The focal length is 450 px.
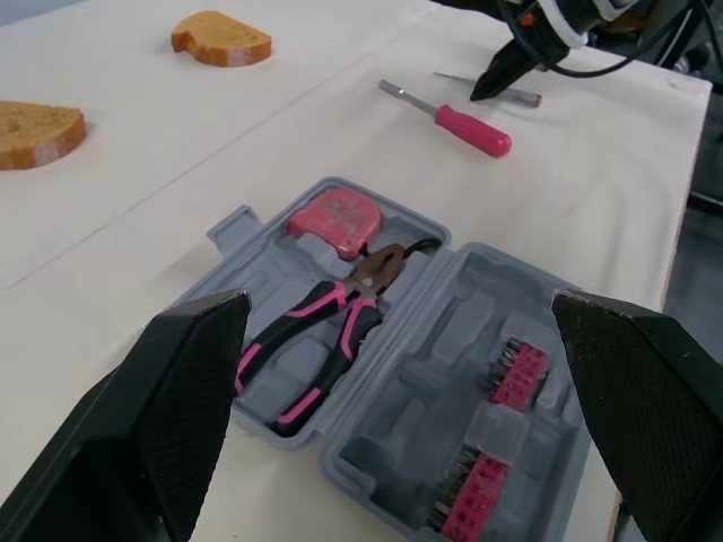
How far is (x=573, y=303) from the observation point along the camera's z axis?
9.6 cm

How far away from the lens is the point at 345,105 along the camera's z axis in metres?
0.480

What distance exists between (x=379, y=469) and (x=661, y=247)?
1.008 ft

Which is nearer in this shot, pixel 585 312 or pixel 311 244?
pixel 585 312

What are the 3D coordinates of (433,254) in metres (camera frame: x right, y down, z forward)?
(0.053, -0.012, 0.335)

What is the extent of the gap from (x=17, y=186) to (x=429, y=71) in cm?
44.3

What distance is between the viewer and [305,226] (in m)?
0.334

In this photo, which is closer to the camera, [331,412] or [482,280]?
[331,412]

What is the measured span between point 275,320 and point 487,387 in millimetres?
138

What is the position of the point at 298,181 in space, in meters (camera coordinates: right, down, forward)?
(-0.056, -0.078, 0.392)

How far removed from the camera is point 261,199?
37.2 cm

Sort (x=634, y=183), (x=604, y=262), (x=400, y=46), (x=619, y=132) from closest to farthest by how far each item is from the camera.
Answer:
(x=604, y=262)
(x=634, y=183)
(x=619, y=132)
(x=400, y=46)

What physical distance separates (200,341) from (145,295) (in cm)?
25.7

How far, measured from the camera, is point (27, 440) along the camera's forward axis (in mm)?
235

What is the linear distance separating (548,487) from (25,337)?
1.046 feet

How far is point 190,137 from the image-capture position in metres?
0.425

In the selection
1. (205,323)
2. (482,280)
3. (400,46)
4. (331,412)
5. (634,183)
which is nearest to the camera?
(205,323)

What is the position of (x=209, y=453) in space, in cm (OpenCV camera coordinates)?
(-2.7, 3.2, 7.8)

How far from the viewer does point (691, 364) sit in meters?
0.065

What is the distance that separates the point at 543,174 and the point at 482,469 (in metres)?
0.299

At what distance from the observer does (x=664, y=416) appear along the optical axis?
0.066 metres

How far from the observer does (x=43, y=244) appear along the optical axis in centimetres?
32.5

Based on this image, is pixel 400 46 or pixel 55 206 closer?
pixel 55 206
